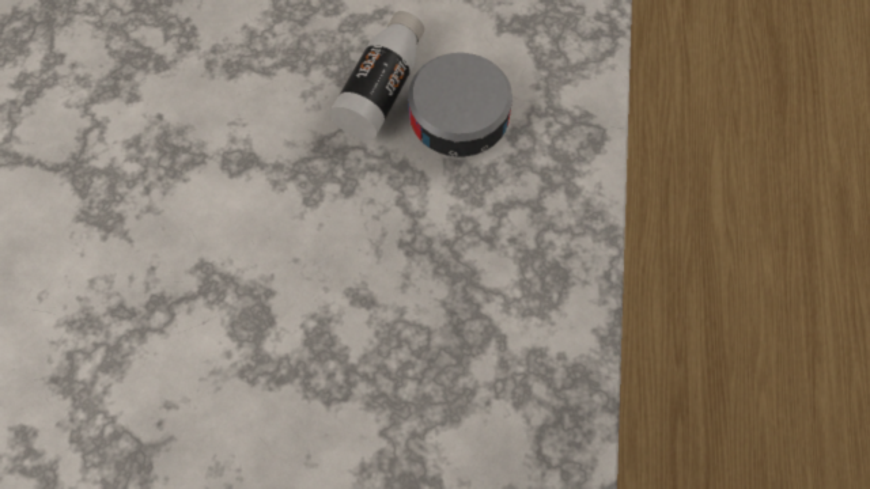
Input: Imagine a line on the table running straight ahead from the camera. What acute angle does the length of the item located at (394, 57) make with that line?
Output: about 25 deg
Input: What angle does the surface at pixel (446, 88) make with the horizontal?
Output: about 0 deg
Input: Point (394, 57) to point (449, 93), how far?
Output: about 0.055 m
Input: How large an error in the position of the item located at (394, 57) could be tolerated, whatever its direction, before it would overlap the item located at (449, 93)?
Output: about 0.008 m
